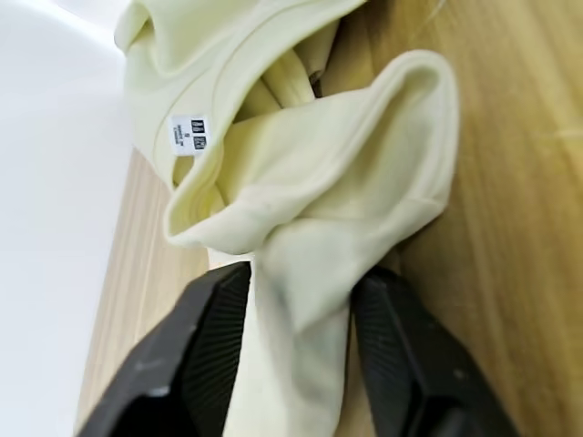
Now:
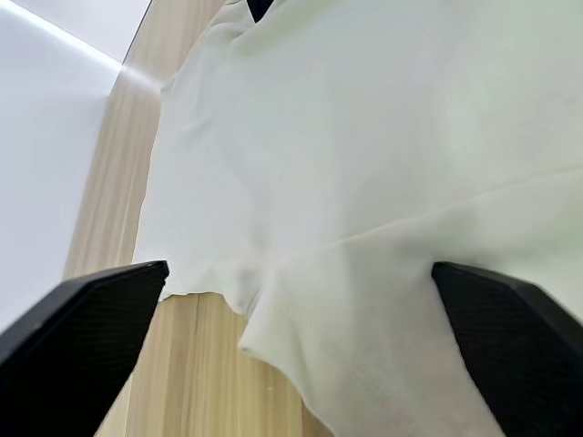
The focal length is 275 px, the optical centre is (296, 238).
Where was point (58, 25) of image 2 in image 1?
[90, 24]
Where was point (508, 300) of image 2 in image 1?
on the gripper
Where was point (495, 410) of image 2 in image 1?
on the gripper
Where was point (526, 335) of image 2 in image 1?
on the gripper
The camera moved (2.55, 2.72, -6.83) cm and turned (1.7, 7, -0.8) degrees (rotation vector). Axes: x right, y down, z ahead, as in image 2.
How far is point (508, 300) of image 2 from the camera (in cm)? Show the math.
Match in image 1: it moves with the camera, so can't triangulate
Depth ≈ 6.1 cm
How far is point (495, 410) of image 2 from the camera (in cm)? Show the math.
Match in image 1: it moves with the camera, so can't triangulate
Depth ≈ 6.5 cm
